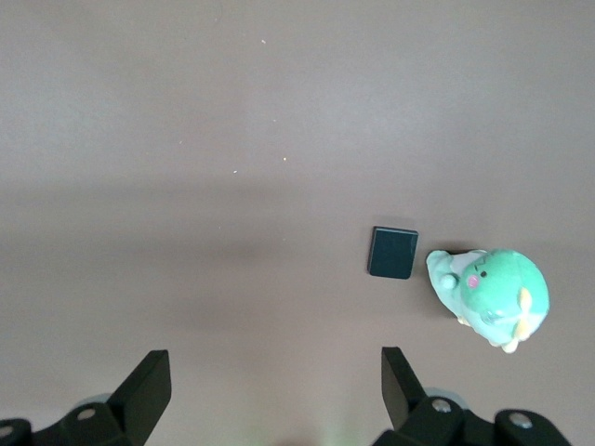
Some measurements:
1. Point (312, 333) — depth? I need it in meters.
Approximately 0.644 m.
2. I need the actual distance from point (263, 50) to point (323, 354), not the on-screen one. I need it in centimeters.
Roughly 52.2 cm.
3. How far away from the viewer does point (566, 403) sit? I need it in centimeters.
I'd say 66.6 cm.
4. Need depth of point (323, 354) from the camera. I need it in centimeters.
Roughly 65.3 cm.
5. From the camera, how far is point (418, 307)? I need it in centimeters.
62.9 cm or so.
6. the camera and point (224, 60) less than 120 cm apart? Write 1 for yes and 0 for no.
1
